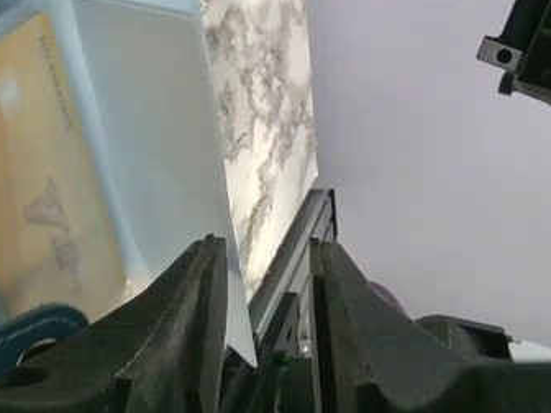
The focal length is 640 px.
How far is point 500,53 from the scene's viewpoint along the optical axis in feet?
0.832

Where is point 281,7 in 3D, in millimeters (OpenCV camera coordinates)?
(4, -151, 480)

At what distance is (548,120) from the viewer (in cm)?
60.3

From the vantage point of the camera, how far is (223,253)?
13.9 centimetres

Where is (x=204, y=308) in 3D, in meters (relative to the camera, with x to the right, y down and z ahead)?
(-0.012, 0.018, 0.115)

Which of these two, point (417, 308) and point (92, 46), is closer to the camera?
point (92, 46)

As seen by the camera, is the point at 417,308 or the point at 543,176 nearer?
the point at 543,176

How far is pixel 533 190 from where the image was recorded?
628 mm

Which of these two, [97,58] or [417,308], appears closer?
[97,58]

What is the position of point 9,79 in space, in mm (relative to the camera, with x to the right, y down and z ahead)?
(-57, -27, 137)

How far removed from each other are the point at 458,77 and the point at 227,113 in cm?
33.8

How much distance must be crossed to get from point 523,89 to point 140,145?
141 mm

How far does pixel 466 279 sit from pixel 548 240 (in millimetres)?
92

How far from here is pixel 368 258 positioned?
68.9 cm

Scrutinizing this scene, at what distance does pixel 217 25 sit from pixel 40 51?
193 millimetres

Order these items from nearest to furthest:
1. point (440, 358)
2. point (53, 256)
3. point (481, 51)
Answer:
point (440, 358), point (53, 256), point (481, 51)

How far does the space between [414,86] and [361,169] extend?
0.328ft

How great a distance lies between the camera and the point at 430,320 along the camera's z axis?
1.314 feet

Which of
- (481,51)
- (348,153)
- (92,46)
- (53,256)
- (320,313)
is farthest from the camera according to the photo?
(348,153)

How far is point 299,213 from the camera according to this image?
22.59 inches

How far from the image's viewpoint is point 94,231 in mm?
174

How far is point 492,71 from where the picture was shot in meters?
0.600

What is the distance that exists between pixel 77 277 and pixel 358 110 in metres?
0.503
